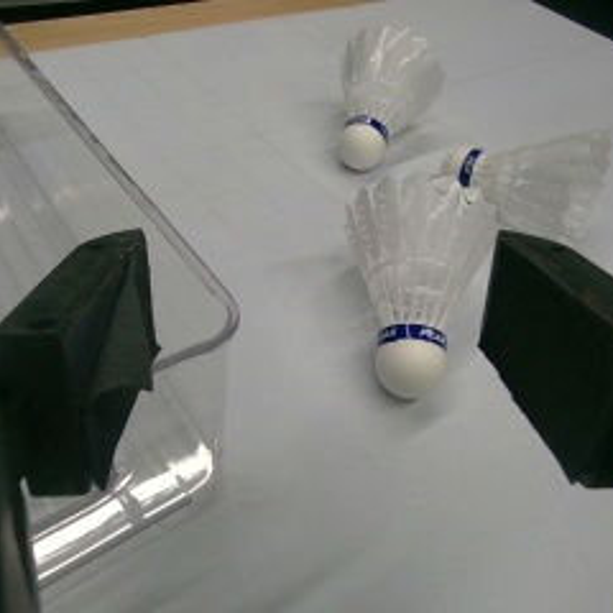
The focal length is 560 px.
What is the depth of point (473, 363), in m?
0.331
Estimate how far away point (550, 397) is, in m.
0.093
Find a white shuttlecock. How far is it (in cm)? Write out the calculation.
Pixel: (420, 220)
Endpoints: (421, 174), (421, 394)
Span in pixels = 394 - 174 = 220 px
Physical span: about 12.1 cm
Distance = focal length * physical span / span in pixels = 560 * 12.1 / 220 = 30.8 cm
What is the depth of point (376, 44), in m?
0.451
